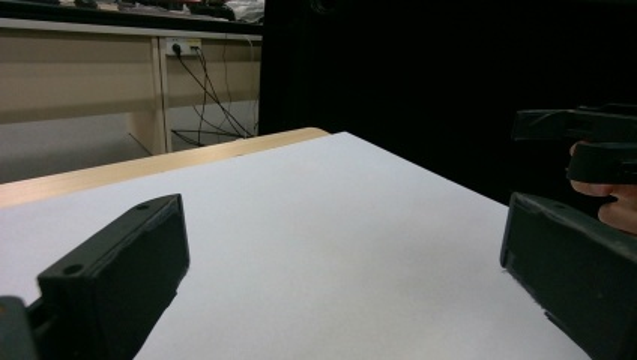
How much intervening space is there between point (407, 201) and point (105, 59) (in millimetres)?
1414

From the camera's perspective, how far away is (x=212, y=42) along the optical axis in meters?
1.626

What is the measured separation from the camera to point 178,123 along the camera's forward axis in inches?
86.71

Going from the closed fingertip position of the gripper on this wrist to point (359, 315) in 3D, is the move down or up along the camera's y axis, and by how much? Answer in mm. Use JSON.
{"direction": "down", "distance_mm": 118}

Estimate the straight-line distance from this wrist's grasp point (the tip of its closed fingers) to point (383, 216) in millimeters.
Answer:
355

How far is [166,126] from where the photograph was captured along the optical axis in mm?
1719

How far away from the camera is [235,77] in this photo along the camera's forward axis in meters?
1.787

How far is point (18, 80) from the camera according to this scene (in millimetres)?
1181

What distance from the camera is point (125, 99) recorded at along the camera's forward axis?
1.478 meters

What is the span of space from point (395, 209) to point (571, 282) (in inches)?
16.16

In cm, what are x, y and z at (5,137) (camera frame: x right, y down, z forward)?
(-177.0, -24.4, 183.1)

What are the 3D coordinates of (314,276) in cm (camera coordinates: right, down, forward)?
(-0.4, 9.9, 33.5)

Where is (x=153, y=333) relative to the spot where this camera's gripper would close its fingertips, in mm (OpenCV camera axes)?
(-139, 113, 140)

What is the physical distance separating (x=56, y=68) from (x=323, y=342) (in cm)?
150.4

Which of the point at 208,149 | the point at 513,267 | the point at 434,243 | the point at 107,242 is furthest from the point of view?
the point at 208,149

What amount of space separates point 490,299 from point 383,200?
19.8cm

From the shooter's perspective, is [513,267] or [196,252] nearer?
[513,267]

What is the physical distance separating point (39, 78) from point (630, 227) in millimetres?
1671

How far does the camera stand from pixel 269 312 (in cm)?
28.8

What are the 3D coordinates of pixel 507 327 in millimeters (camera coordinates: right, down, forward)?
(182, 143, 313)

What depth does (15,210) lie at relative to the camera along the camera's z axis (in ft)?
1.164

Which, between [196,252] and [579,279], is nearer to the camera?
[579,279]

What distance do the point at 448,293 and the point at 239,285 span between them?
215 mm

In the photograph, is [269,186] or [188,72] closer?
[269,186]

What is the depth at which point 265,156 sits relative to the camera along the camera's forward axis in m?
0.567

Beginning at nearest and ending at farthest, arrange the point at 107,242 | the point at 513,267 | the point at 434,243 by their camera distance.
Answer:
the point at 107,242 → the point at 513,267 → the point at 434,243

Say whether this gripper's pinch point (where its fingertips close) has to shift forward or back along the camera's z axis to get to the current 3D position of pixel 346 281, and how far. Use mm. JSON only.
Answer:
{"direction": "forward", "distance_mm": 223}
